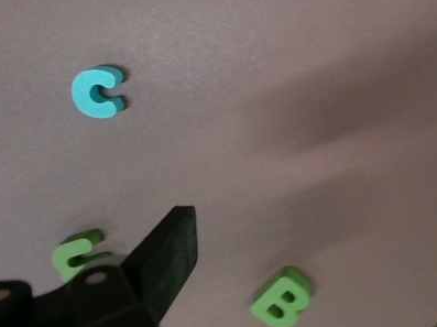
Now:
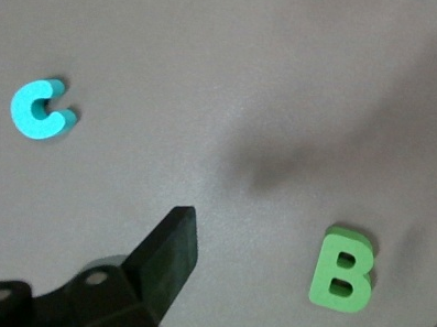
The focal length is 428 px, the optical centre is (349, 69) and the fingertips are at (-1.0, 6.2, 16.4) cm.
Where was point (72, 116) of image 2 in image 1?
[127, 100]
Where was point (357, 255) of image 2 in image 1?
[297, 297]
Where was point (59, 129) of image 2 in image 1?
[116, 111]
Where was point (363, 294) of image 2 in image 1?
[290, 320]
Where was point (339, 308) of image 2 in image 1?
[269, 323]
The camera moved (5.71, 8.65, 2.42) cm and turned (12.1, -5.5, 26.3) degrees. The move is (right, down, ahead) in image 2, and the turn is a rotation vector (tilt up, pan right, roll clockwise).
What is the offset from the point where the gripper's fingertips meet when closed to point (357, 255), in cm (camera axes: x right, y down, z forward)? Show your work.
Same point in image 1: (297, 297)
Lens distortion: small
With the camera's turn undone = (297, 297) rotated by (-12.1, 5.5, -26.3) degrees = (478, 418)
Parallax in y = 418 - 255 = 163 px
Pixels from centre = 418 - 69 = 349 px
Depth = (focal length * move down - pixels from centre * move ahead) / parallax = (428 * 8.65 - 349 * 2.42) / 163 = (3702.2 - 844.58) / 163 = 2857.62 / 163 = 17.5 cm
Right of the camera = (x - centre x) * depth / focal length = (357 - 349) * 17.5 / 428 = 0.3 cm
Down from the camera = (y - centre y) * depth / focal length = (255 - 69) * 17.5 / 428 = 7.6 cm
Offset = (right, down, depth) - fingertips = (0.3, 7.6, 17.5) - (-1.0, 6.2, 16.4) = (1.3, 1.4, 1.1) cm
Between the fingers? maybe
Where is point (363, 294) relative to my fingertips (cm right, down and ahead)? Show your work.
Same point in image 1: (290, 320)
Lens distortion: small
With the camera's turn undone = (290, 320) rotated by (-12.1, 5.5, -26.3) degrees = (484, 450)
Parallax in y = 450 - 294 = 156 px
Pixels from centre = 450 - 69 = 381 px
Depth = (focal length * move down - pixels from centre * move ahead) / parallax = (428 * 8.65 - 381 * 2.42) / 156 = (3702.2 - 922.02) / 156 = 2780.18 / 156 = 17.8 cm
Right of the camera = (x - centre x) * depth / focal length = (363 - 349) * 17.8 / 428 = 0.6 cm
Down from the camera = (y - centre y) * depth / focal length = (294 - 69) * 17.8 / 428 = 9.4 cm
Offset = (right, down, depth) - fingertips = (0.6, 9.4, 17.8) - (-1.0, 6.2, 16.4) = (1.6, 3.2, 1.4) cm
Between the fingers? no
